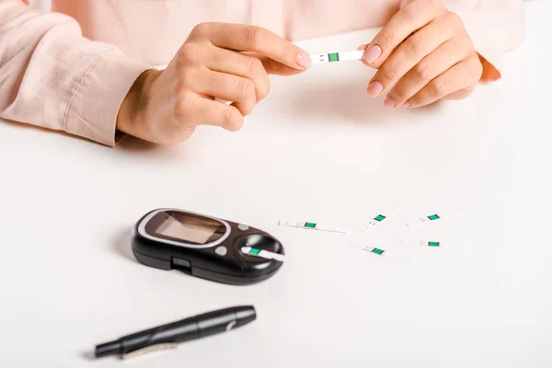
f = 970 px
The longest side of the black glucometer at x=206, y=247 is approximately 0.092 meters.
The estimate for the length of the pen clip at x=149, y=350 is 0.031 meters.
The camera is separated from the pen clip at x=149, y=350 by 0.541 meters.
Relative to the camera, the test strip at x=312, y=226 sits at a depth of 0.639 meters.
